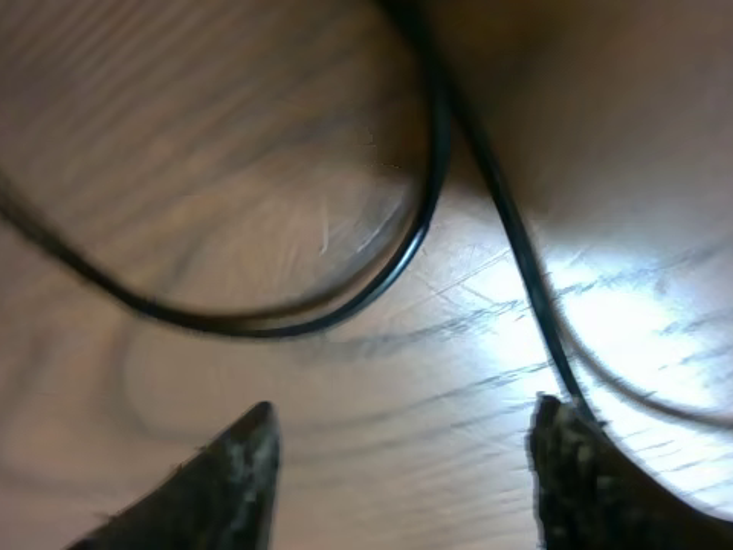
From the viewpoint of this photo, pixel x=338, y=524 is 18.9 centimetres away.
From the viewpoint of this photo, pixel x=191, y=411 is 18.7 centimetres away.
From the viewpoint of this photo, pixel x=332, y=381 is 16.2 centimetres away.
